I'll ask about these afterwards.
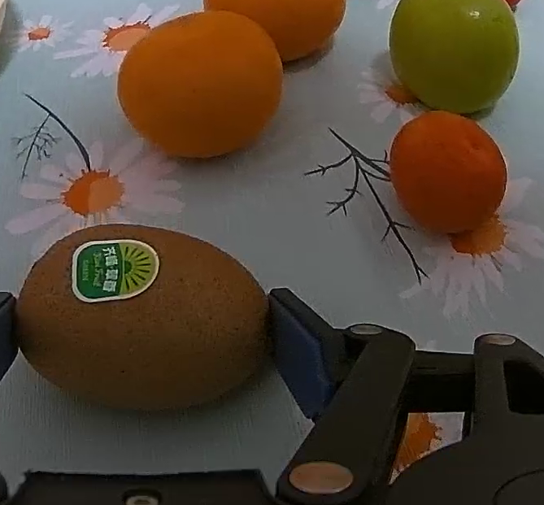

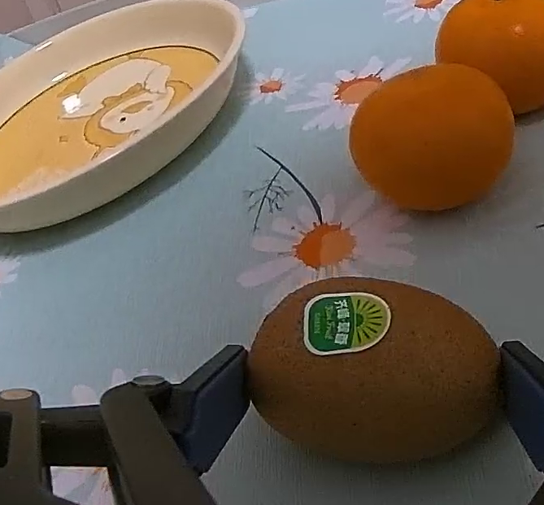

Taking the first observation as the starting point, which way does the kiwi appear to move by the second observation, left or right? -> right
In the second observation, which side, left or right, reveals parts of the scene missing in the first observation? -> left
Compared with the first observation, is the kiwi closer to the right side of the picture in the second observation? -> yes
